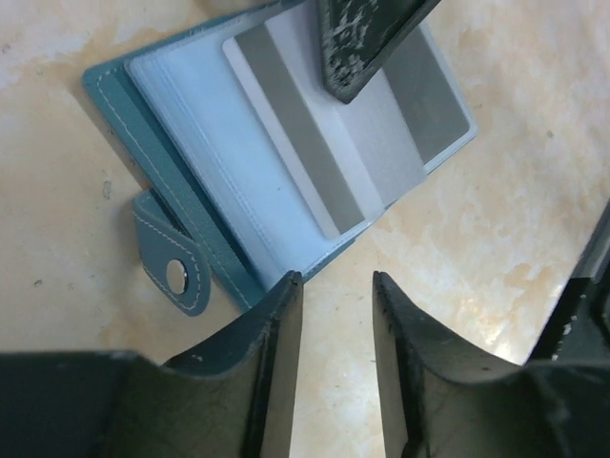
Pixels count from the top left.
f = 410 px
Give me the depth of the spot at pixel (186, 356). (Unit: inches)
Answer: Approx. 3.0 inches.
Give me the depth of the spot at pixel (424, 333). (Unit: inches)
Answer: Approx. 3.4 inches.
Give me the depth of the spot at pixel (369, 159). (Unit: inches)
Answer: Approx. 7.0 inches.
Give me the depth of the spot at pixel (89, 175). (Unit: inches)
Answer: Approx. 5.5 inches.
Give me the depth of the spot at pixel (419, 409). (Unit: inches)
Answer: Approx. 2.4 inches.
